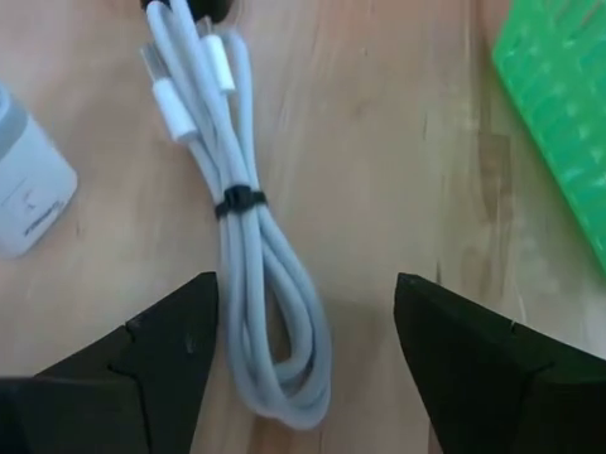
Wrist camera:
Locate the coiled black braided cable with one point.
Not in the image.
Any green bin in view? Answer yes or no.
Yes.
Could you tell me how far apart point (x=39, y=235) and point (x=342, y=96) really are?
3.8 inches.
